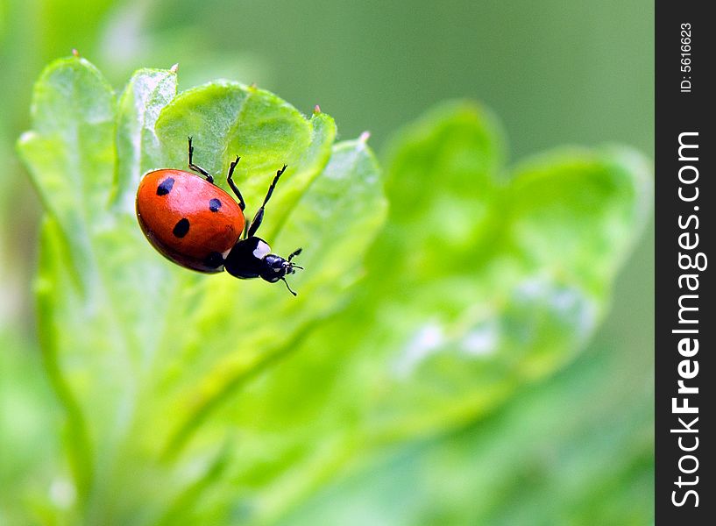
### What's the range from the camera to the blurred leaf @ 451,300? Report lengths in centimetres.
Approx. 8.5 centimetres

